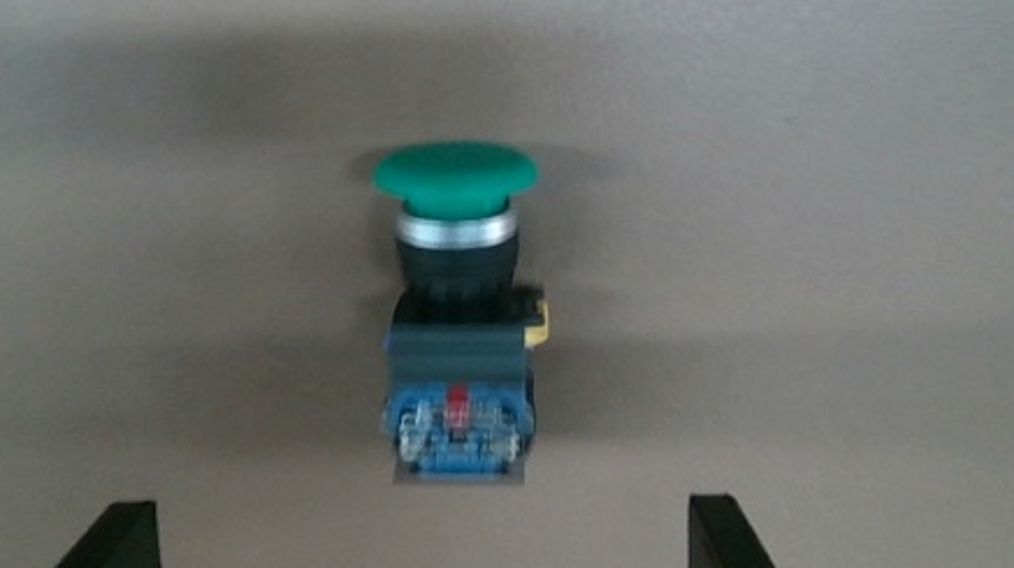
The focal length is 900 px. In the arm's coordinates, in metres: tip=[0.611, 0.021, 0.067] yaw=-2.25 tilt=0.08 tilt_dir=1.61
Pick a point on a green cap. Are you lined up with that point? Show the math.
Green cap: at (460, 181)
Where the gripper would land: (444, 423)
Gap right in the image ≈ 0.003 m
Gap up in the image ≈ 0.054 m
Image right, in the arm's axes = (cos(yaw), sin(yaw)) = (cos(-2.25), sin(-2.25)) = (-0.628, -0.778)
Image up, in the arm's axes = (-sin(yaw), cos(yaw)) = (0.778, -0.628)
Move = gap right * image right + gap up * image up = 0.003 * (-0.628, -0.778) + 0.054 * (0.778, -0.628) = (0.040, -0.036) m
New position = tip + move = (0.611, 0.021) + (0.040, -0.036) = (0.651, -0.015) m
Length of the move = sqrt(0.040^2 + (-0.036)^2) = 0.054 m
Lined up (within 0.02 m)? 0.054 >= 0.02, so no
